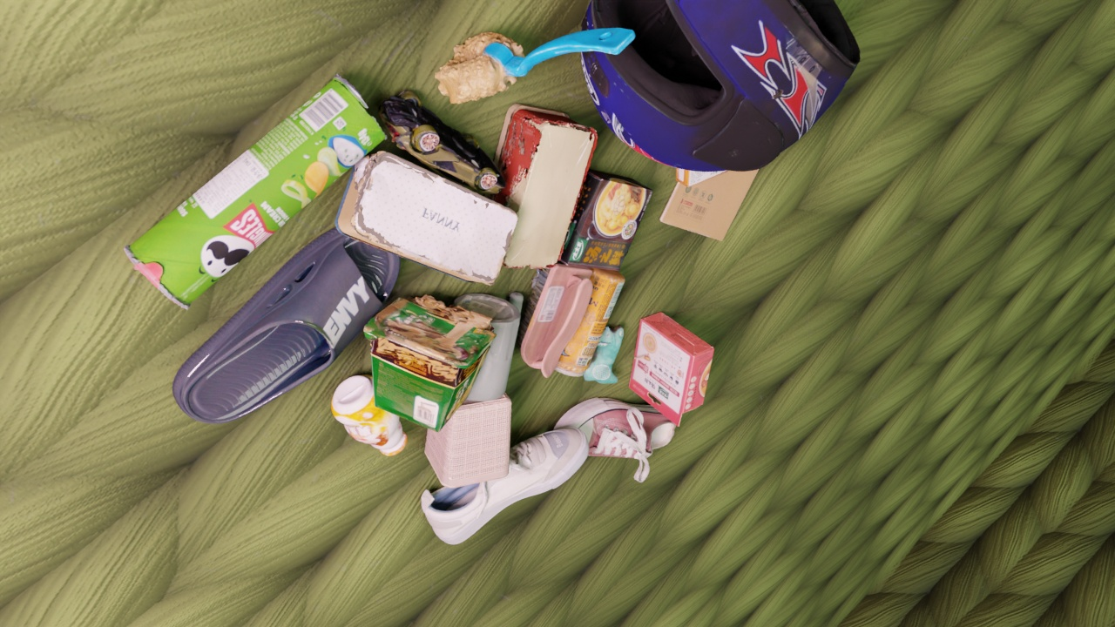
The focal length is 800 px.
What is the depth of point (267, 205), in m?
0.665
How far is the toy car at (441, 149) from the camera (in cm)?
79.1
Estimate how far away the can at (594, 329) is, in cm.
104.7
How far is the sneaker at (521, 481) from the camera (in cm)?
107.8
